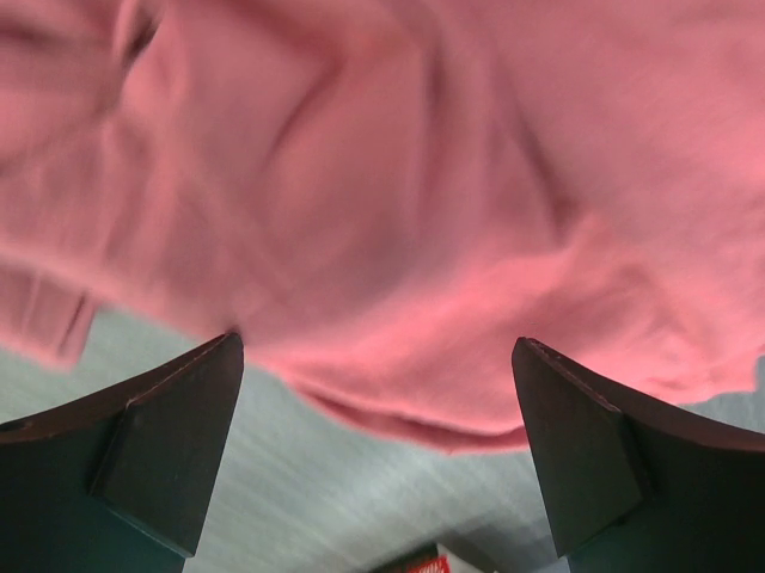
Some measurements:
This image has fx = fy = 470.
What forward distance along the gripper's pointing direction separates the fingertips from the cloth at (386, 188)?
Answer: 0.038 m
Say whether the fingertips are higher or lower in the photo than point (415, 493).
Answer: Higher
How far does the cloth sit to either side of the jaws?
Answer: Right: 0.003 m
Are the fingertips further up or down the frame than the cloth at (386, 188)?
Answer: Down
